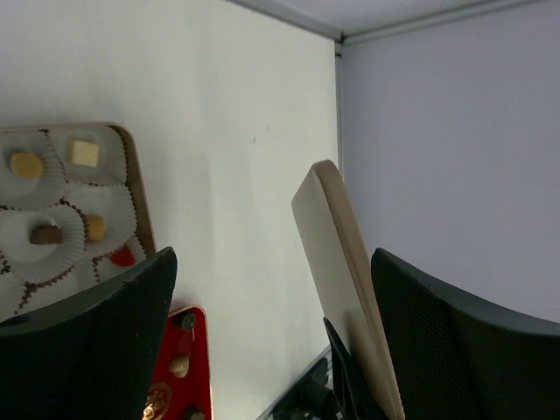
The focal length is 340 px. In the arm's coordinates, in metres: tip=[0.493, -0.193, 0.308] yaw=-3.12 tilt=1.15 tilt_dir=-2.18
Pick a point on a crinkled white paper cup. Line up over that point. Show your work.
Crinkled white paper cup: at (38, 192)
Where the gripper would land: (38, 224)
Gap right in the image: about -0.001 m
Gap up in the image: about 0.028 m
Image right, in the arm's axes = (cos(yaw), sin(yaw)) = (cos(-3.12), sin(-3.12)) = (-1.000, -0.022)
Image up, in the arm's axes = (-sin(yaw), cos(yaw)) = (0.022, -1.000)
Move = gap right * image right + gap up * image up = -0.001 * (-1.000, -0.022) + 0.028 * (0.022, -1.000) = (0.002, -0.028) m
Goal = tip + move = (0.493, -0.193) + (0.002, -0.028) = (0.495, -0.221) m
Distance to move = sqrt(0.002^2 + (-0.028)^2) = 0.028 m
Lined up before moving (within 0.02 m)? 0.028 >= 0.02, so no
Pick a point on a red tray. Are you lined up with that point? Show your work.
Red tray: at (173, 395)
Where the gripper would land: (38, 224)
Gap right in the image: about 0.160 m
Gap up in the image: about -0.247 m
Image right, in the arm's axes = (cos(yaw), sin(yaw)) = (cos(-3.12), sin(-3.12)) = (-1.000, -0.022)
Image up, in the arm's axes = (-sin(yaw), cos(yaw)) = (0.022, -1.000)
Move = gap right * image right + gap up * image up = 0.160 * (-1.000, -0.022) + (-0.247) * (0.022, -1.000) = (-0.165, 0.243) m
Goal = tip + move = (0.493, -0.193) + (-0.165, 0.243) = (0.328, 0.050) m
Distance to move = sqrt((-0.165)^2 + 0.243^2) = 0.294 m
Lined up (within 0.02 m)? 0.294 >= 0.02, so no
